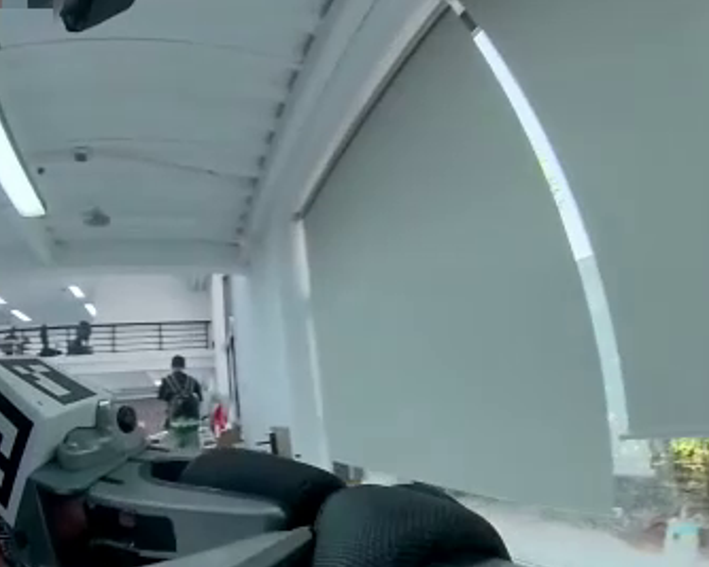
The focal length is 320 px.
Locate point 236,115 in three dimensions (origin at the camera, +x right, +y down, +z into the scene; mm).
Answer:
(-827, -1258, 2253)

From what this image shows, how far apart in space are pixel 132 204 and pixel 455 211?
2942 millimetres

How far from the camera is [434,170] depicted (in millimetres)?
1413

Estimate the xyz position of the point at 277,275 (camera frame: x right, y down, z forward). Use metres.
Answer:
(-0.635, -0.082, 2.639)

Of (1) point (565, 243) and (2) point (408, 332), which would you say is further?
(2) point (408, 332)

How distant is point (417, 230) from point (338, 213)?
86.5 cm

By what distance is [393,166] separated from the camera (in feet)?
5.537

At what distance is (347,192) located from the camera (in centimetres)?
213.2

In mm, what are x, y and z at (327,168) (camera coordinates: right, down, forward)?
(-185, -838, 2367)

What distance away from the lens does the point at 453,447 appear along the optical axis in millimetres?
1129

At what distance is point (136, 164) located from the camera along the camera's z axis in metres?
2.362

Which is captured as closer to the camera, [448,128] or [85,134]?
[448,128]

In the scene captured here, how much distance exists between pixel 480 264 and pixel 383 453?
1.097 meters

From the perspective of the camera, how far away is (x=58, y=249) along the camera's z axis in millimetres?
2802

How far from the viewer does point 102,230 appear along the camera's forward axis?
9.566ft

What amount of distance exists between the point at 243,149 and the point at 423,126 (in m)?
1.657

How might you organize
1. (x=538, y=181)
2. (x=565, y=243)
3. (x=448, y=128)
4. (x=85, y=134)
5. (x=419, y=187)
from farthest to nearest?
1. (x=85, y=134)
2. (x=419, y=187)
3. (x=448, y=128)
4. (x=538, y=181)
5. (x=565, y=243)

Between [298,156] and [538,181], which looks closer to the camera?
[538,181]

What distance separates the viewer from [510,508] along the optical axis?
1023 mm

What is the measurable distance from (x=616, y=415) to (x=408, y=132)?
1.464 metres

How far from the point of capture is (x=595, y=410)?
2.315 ft

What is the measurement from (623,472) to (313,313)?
220.6cm

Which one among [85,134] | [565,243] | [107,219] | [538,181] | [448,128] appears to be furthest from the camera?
[107,219]
